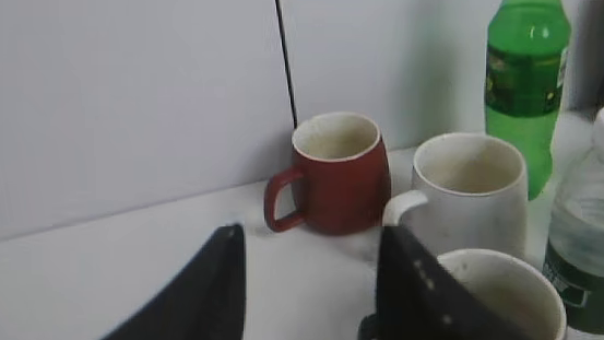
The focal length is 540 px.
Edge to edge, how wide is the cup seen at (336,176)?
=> About 9.7cm
